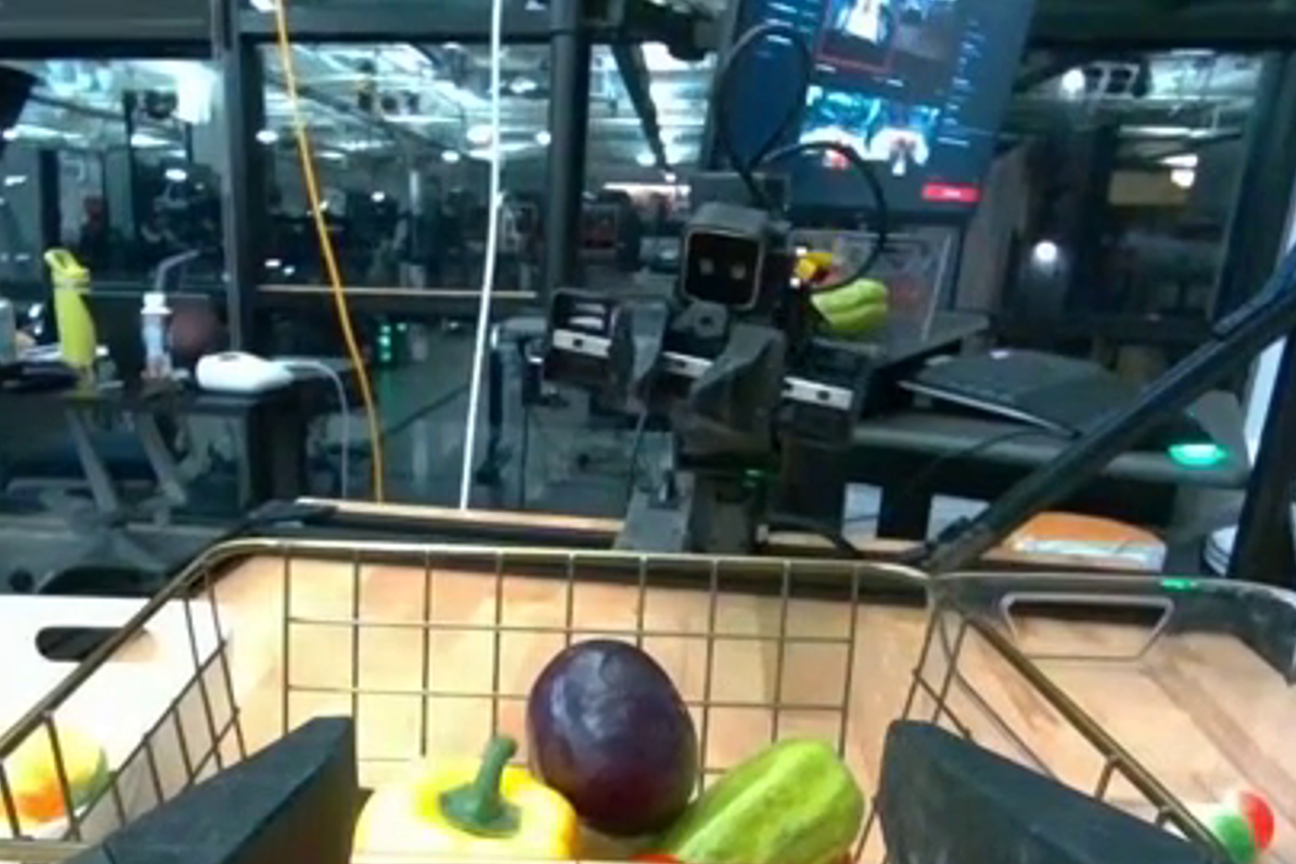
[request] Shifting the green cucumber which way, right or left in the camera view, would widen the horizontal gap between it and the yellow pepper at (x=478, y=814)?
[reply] right
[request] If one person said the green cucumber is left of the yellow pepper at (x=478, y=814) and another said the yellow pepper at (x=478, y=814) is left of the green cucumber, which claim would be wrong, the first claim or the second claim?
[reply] the first claim
